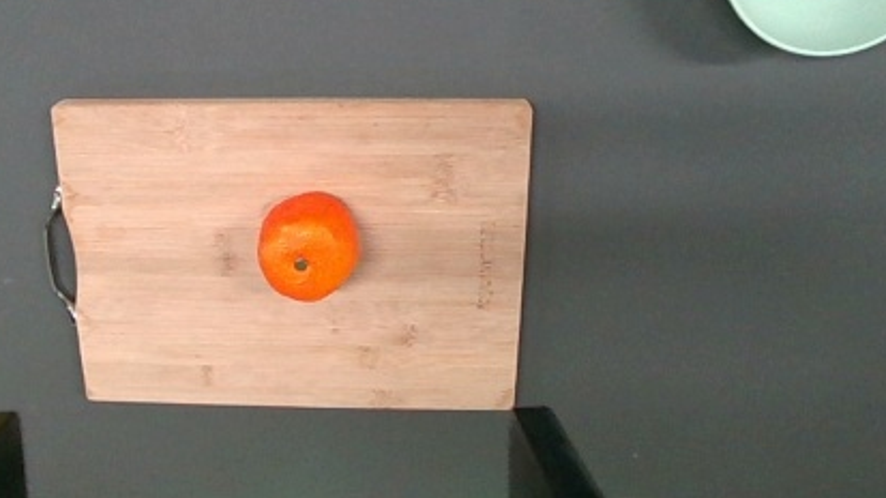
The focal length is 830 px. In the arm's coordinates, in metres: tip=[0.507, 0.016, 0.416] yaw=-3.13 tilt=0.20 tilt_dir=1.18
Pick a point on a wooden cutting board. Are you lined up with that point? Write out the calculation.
Wooden cutting board: pixel (170, 183)
Going straight down, the gripper lands at: (354, 72)
Offset right in the image ≈ -0.131 m
Offset up in the image ≈ -0.076 m
Image right, in the arm's axes = (cos(yaw), sin(yaw)) = (cos(-3.13), sin(-3.13)) = (-1.000, -0.012)
Image up, in the arm's axes = (-sin(yaw), cos(yaw)) = (0.012, -1.000)
Move = offset right × image right + offset up × image up = -0.131 × (-1.000, -0.012) + (-0.076) × (0.012, -1.000) = (0.130, 0.078) m
New position = tip + move = (0.507, 0.016) + (0.130, 0.078) = (0.637, 0.094) m
Distance to move = √(0.130² + 0.078²) = 0.152 m
Lined up (within 0.02 m)? 0.152 ≥ 0.02, so no
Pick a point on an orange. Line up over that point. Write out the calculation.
Orange: pixel (307, 237)
Going straight down, the gripper lands at: (354, 72)
Offset right in the image ≈ -0.028 m
Offset up in the image ≈ -0.095 m
Image right, in the arm's axes = (cos(yaw), sin(yaw)) = (cos(-3.13), sin(-3.13)) = (-1.000, -0.012)
Image up, in the arm's axes = (-sin(yaw), cos(yaw)) = (0.012, -1.000)
Move = offset right × image right + offset up × image up = -0.028 × (-1.000, -0.012) + (-0.095) × (0.012, -1.000) = (0.027, 0.095) m
New position = tip + move = (0.507, 0.016) + (0.027, 0.095) = (0.534, 0.111) m
Distance to move = √(0.027² + 0.095²) = 0.099 m
Lined up already (within 0.02 m)? 0.099 ≥ 0.02, so no
